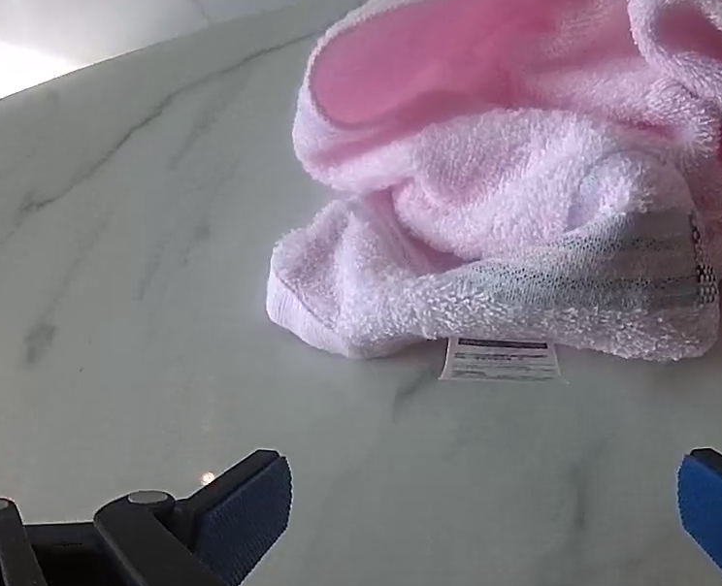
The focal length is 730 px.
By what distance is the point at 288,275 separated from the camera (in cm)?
22.3

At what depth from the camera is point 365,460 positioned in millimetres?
192

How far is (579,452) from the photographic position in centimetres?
17.9

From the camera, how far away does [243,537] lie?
0.120 m

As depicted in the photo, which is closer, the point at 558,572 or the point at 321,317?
the point at 558,572

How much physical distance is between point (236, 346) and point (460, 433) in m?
0.082

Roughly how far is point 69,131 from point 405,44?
9.81 inches

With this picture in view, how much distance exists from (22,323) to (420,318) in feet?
0.564

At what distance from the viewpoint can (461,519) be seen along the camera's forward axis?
0.569 ft

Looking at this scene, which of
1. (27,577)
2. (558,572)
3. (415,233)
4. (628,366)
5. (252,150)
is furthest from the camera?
(252,150)

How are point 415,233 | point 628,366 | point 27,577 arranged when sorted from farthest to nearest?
point 415,233, point 628,366, point 27,577

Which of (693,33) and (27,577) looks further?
(693,33)

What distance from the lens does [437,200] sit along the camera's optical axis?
0.208 meters

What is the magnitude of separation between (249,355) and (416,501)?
0.254 feet

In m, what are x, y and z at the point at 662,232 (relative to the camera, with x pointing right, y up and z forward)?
(0.071, 0.015, 0.161)

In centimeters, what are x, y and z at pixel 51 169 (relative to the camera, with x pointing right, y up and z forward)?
(-16.4, 6.3, 35.4)

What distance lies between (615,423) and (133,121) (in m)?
0.295

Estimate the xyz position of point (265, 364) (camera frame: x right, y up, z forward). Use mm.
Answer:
(-30, -22, 225)

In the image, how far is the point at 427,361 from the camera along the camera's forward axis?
213mm

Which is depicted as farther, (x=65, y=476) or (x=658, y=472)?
(x=65, y=476)

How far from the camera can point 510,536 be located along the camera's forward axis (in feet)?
0.548

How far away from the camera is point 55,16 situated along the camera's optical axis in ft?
4.209

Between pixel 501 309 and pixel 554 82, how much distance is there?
0.083 m
